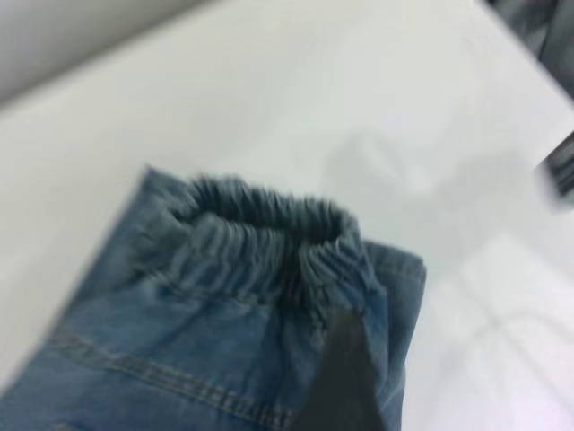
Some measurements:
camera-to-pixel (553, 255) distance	50.0cm
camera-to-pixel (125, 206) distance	38.3cm
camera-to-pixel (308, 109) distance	48.0cm
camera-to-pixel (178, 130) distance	42.5cm
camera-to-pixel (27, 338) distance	32.7cm
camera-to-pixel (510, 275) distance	47.3cm
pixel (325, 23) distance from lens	53.4cm
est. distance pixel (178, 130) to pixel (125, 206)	7.9cm
